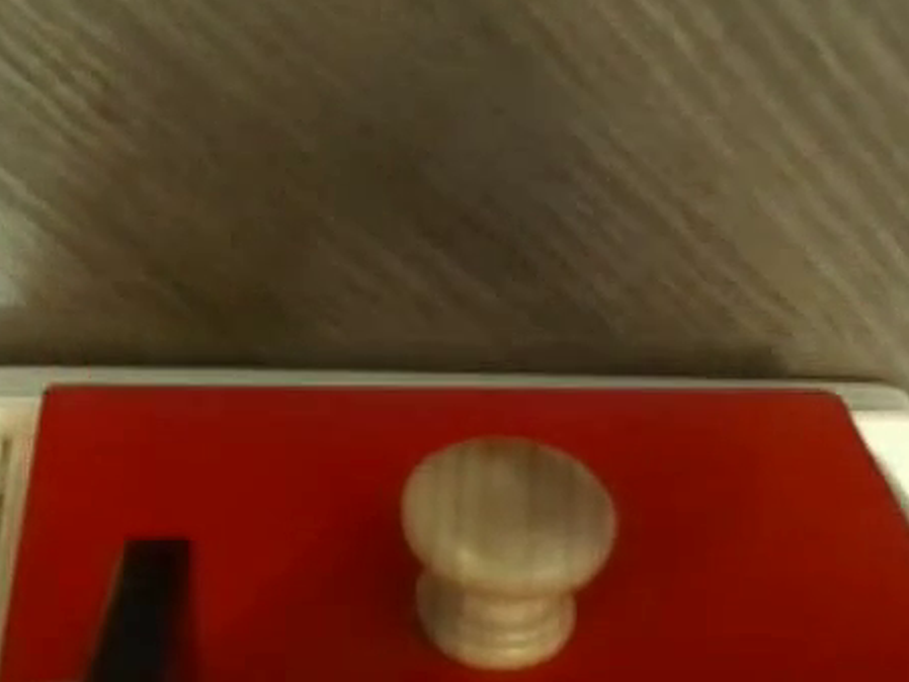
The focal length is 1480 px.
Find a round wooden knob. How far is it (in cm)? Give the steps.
Pixel: (507, 504)
Opposite edges: (424, 566), (614, 533)
Span in the image = sqrt((614 - 424)**2 + (566 - 533)**2) = 193 px
Real span ~ 2.2 cm
Depth = focal length * real span / span in the image = 1480 * 2.2 / 193 = 16.9 cm
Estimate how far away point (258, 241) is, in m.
0.219
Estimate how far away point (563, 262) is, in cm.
22.4
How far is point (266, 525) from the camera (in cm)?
20.0
